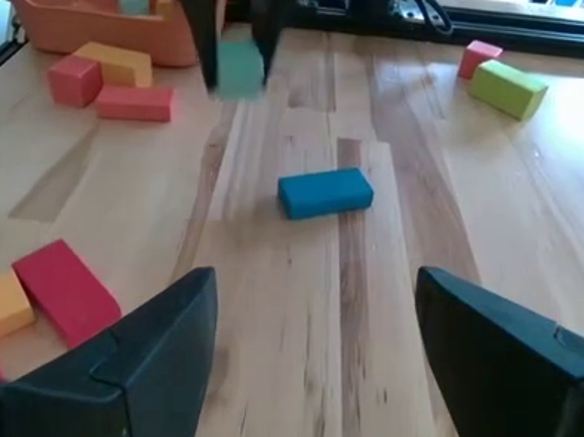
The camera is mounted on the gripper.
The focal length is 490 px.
Operator: If the arm picks up objects in order from the left of the image to the right, which does it grab first, the blue block @ [316, 194] or the green block @ [503, 85]?
(1) the green block
(2) the blue block
Robot: (2)
Operator: Sorting detections by x descending, would the green block @ [503, 85] come before or after an object sitting exactly at the image centre?
(1) before
(2) after
Robot: (1)
